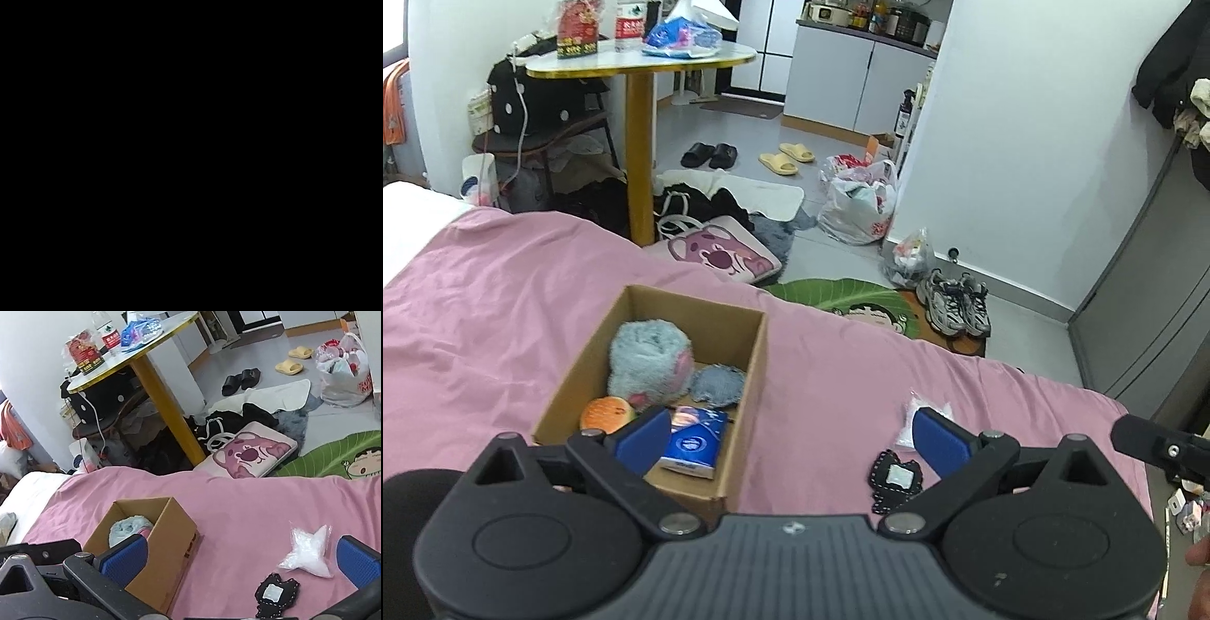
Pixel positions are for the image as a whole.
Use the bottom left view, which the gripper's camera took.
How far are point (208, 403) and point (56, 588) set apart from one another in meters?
1.95

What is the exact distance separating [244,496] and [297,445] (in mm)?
750

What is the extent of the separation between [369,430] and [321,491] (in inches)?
33.40

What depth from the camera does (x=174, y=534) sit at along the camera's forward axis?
43.7 centimetres

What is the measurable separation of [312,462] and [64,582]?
1.13 m

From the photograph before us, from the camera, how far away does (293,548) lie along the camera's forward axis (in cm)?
35.4

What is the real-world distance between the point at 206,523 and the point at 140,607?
44.1 cm

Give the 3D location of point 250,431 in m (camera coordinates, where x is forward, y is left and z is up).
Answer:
(1.278, -0.259, 0.147)

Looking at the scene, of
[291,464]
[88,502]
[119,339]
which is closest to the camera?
[88,502]

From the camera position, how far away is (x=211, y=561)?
434 mm

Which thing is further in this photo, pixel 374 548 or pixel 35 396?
pixel 35 396

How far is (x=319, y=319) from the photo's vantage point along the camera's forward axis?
2019 millimetres

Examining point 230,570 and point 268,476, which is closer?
point 230,570

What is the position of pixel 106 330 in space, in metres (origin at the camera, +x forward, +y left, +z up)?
(0.914, 0.303, 0.455)

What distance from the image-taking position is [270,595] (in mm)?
326

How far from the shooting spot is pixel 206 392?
84.71 inches

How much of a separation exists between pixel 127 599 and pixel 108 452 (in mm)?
1556

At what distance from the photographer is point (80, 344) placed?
3.031ft

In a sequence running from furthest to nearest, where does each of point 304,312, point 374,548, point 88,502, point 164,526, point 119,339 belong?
point 304,312 → point 119,339 → point 88,502 → point 164,526 → point 374,548

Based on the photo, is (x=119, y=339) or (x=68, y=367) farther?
(x=68, y=367)

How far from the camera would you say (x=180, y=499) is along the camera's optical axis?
1.897ft

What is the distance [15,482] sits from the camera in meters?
2.24

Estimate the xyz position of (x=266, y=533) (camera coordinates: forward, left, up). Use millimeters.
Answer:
(418, -110, -101)
